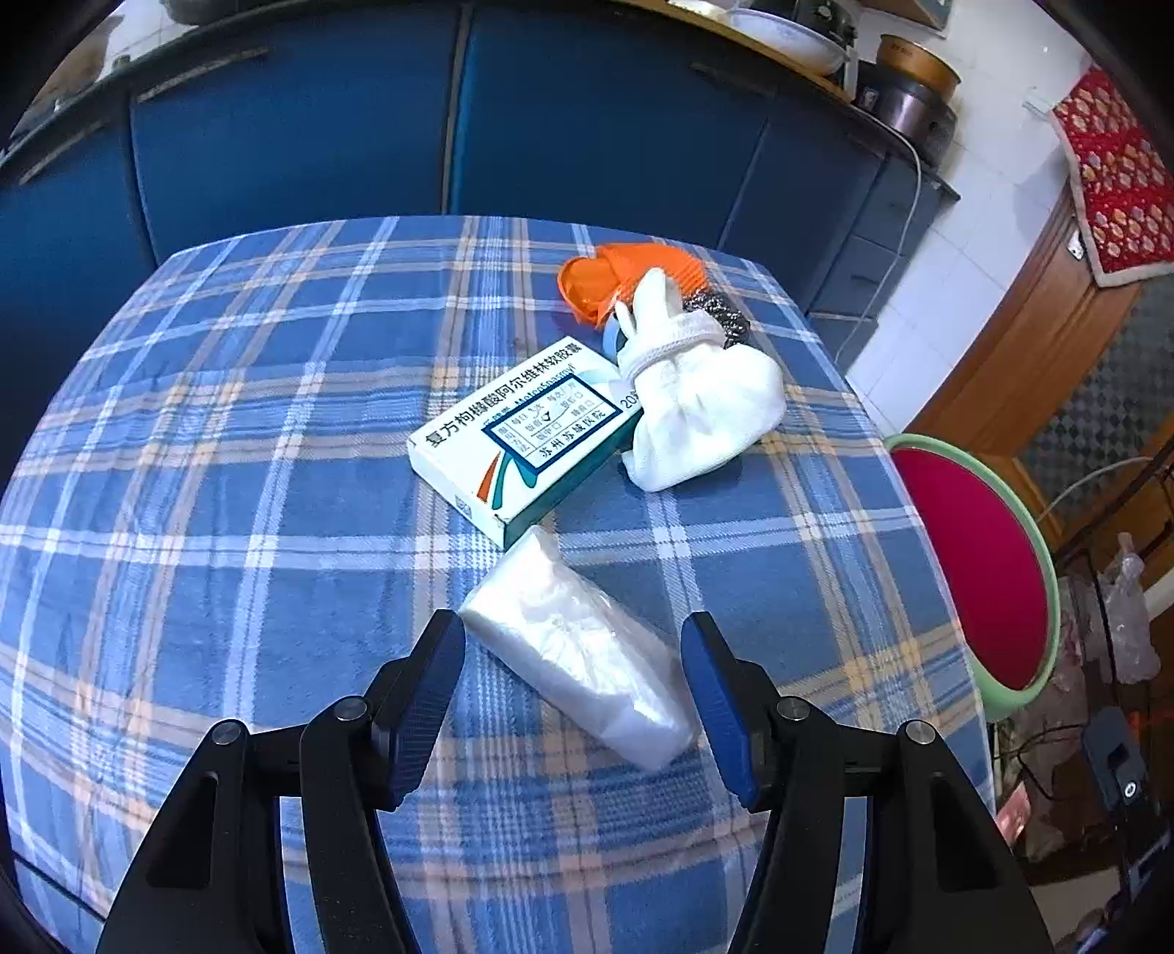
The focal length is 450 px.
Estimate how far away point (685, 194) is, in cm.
56.1
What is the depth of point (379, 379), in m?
0.188
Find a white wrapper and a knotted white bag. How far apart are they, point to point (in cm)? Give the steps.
White wrapper: at (593, 660), depth ≈ 10.9 cm
Knotted white bag: at (711, 398), depth ≈ 14.9 cm
Offset in the image plane ≈ 8.7 cm
Depth offset = 14.9 - 10.9 = 4.0 cm
Total distance = sqrt(offset in the image plane^2 + depth offset^2) = sqrt(8.7^2 + 4.0^2) = 9.6 cm
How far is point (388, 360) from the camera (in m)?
0.194
